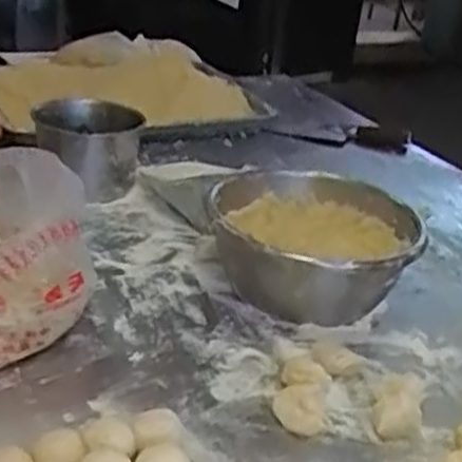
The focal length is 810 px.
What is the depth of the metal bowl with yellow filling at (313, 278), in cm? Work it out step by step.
Endpoints: (215, 244), (428, 244)
Actual size ~ 25.0 cm
Size in the image = 428 - 215 = 213 px
Distance from the camera = focal length * actual size / size in the image = 810 * 25.0 / 213 = 95.1 cm
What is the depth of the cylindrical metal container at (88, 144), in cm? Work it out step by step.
Endpoints: (32, 119), (146, 119)
Actual size ~ 15.6 cm
Size in the image = 146 - 32 = 114 px
Distance from the camera = focal length * actual size / size in the image = 810 * 15.6 / 114 = 110.8 cm
